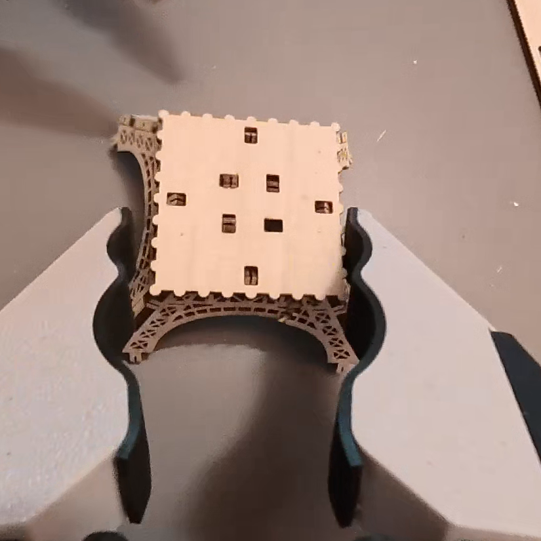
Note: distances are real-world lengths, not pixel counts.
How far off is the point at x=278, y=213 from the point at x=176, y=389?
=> 5.6 cm
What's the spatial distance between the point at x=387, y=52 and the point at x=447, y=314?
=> roughly 12.1 cm
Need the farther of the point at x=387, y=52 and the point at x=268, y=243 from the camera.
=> The point at x=387, y=52 lies farther out.
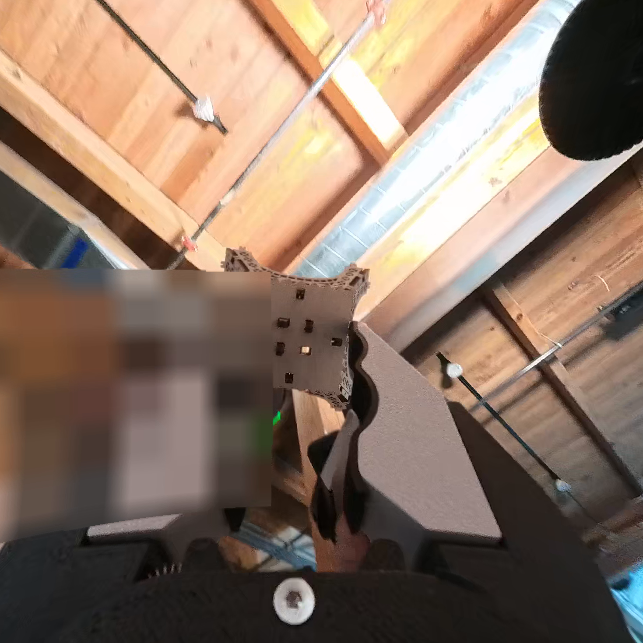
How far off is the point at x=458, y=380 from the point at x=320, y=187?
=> 211.8 cm
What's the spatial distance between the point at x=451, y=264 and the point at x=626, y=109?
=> roughly 98.1 cm
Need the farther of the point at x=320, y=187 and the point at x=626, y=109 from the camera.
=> The point at x=320, y=187 lies farther out.
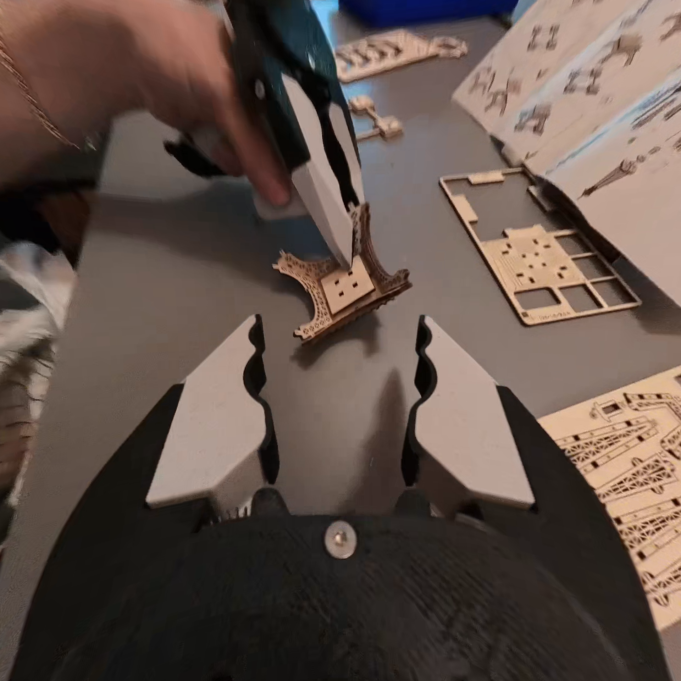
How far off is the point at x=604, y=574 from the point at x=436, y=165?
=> 32.2 cm
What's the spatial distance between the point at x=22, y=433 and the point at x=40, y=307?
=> roughly 9.2 cm
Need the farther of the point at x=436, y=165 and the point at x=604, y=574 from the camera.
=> The point at x=436, y=165 lies farther out.
